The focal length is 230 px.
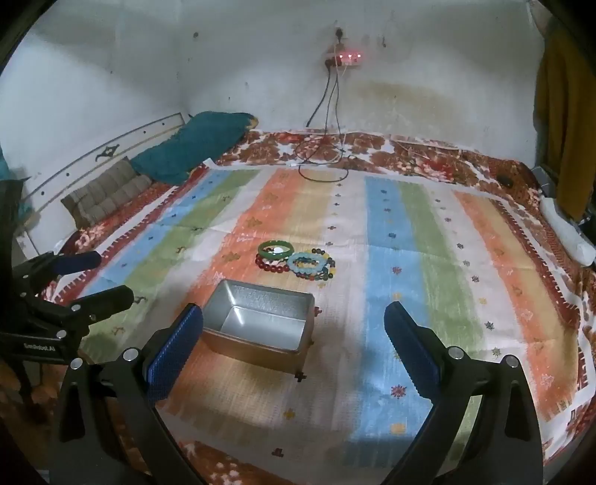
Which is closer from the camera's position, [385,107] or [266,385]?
[266,385]

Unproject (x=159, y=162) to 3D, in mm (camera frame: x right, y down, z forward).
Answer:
(-585, -350, 806)

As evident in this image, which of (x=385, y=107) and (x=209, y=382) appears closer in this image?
(x=209, y=382)

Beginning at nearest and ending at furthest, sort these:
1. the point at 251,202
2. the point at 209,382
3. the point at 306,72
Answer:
the point at 209,382 → the point at 251,202 → the point at 306,72

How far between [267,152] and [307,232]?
1.964ft

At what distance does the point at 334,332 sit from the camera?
321mm

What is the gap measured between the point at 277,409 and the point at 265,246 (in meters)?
0.33

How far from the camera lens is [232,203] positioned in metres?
0.64

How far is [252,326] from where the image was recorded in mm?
331

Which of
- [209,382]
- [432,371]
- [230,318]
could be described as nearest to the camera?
[432,371]

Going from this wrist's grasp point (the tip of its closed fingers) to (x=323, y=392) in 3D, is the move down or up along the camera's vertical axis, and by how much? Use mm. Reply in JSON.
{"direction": "down", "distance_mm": 151}

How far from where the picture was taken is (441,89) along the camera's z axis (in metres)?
0.73

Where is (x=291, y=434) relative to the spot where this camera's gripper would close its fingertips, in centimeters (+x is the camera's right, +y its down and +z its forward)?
(-0.8, 18.3, 6.9)

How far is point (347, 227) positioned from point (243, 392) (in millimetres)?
408

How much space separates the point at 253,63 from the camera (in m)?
0.90

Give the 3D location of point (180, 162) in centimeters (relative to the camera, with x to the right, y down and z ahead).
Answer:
(-48.5, -34.1, 82.3)

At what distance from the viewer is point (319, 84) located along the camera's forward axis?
905 millimetres

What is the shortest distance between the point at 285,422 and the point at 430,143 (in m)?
1.17

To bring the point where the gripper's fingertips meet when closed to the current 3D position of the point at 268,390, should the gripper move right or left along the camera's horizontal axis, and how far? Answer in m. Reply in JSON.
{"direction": "left", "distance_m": 0.039}

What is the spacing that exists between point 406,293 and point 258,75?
46.66 inches

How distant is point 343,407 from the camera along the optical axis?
0.740ft

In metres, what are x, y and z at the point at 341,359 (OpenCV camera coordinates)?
(0.060, 0.158, 0.283)

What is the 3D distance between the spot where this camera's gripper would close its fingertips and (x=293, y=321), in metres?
0.22

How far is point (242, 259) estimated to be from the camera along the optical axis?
45.5 cm

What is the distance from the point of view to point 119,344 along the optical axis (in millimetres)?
275

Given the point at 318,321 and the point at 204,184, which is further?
the point at 204,184

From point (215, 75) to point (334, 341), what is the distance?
4.510ft
